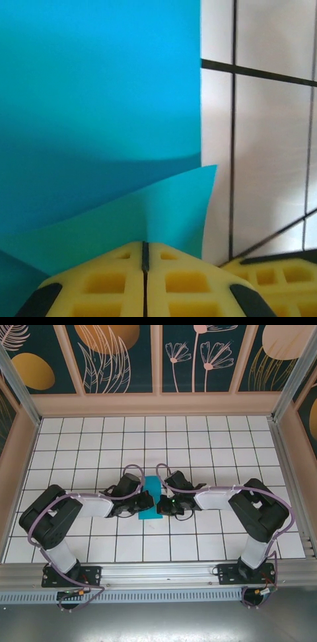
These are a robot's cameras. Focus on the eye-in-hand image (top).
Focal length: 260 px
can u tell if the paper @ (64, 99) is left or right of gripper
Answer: left
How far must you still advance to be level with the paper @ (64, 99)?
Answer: 0.7 centimetres
